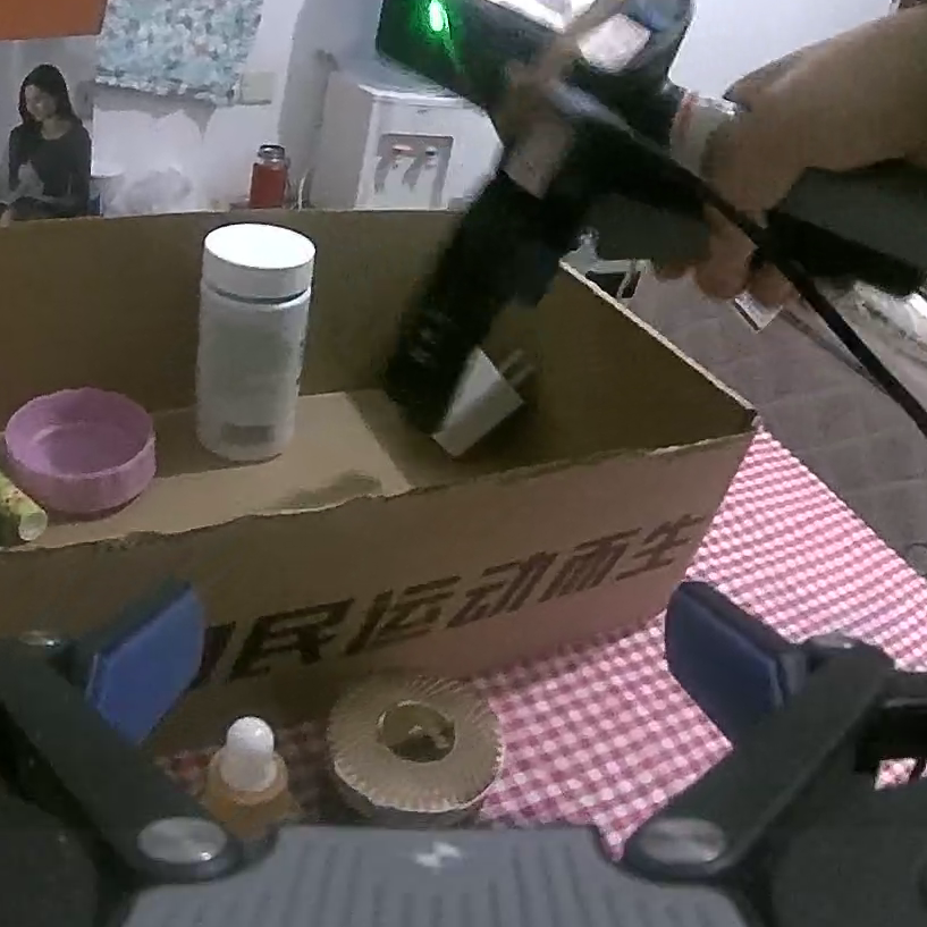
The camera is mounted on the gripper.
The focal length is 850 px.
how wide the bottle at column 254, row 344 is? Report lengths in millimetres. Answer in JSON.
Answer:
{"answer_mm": 51}
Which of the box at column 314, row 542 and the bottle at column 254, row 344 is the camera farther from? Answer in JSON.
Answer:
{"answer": "bottle"}
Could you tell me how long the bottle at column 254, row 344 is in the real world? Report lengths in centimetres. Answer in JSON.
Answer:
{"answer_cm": 11.7}
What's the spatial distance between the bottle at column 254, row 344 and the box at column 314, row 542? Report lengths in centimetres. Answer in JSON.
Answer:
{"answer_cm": 16.6}
